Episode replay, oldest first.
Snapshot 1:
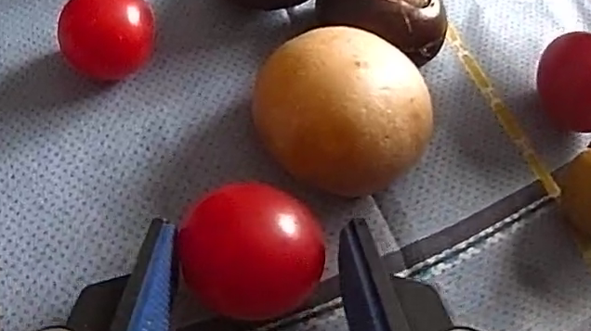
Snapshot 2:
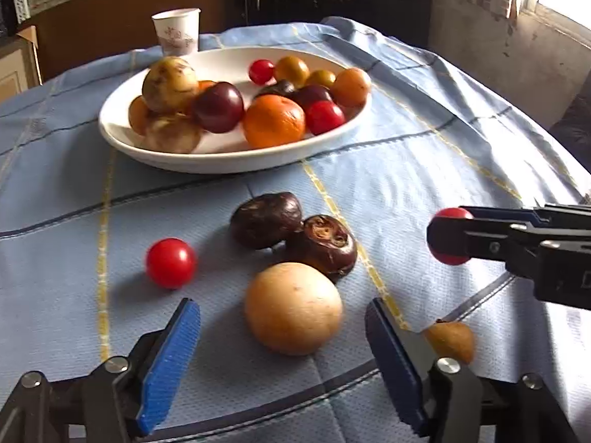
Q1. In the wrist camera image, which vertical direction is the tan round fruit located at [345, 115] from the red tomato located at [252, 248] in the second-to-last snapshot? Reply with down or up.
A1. Up.

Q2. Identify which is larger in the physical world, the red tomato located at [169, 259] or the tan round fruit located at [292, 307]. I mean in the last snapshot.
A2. The tan round fruit.

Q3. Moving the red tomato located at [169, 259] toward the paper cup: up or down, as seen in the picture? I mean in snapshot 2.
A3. Up.

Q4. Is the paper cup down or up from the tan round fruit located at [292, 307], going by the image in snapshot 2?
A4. Up.

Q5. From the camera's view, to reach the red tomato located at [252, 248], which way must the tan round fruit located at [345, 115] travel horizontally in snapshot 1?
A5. Left.

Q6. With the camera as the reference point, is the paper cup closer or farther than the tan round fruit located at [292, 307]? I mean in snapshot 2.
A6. Farther.

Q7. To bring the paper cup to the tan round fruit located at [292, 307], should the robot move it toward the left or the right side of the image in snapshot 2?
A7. Right.

